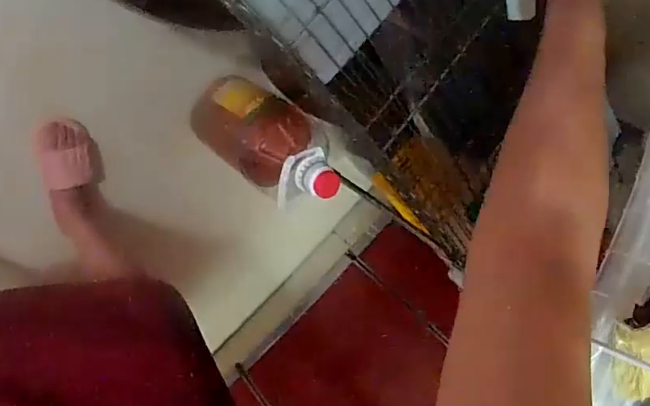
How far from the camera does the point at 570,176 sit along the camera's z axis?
27.5 cm

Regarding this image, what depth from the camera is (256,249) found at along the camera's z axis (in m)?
1.23

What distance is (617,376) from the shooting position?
11.00 inches

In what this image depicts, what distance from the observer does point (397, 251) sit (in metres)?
1.22

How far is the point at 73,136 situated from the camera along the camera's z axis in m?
0.76

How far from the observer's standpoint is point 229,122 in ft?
2.62

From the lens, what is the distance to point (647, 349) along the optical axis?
250 millimetres

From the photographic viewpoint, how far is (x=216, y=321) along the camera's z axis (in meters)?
1.23

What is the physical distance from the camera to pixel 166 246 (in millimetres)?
1131
